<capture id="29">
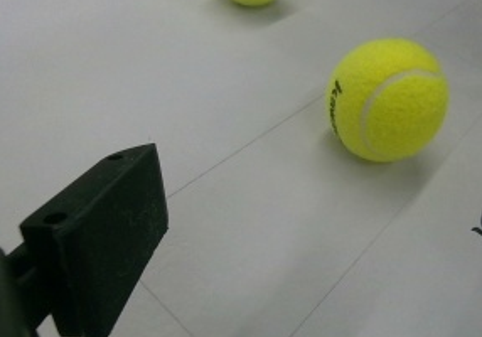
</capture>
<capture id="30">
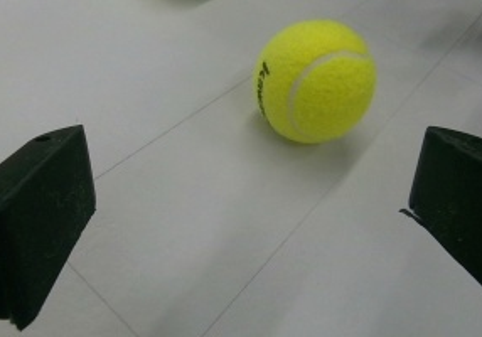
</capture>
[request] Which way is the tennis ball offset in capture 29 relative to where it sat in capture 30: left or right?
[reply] right
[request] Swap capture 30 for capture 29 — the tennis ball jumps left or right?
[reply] right
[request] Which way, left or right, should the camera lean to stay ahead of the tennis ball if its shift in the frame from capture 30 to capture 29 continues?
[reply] right
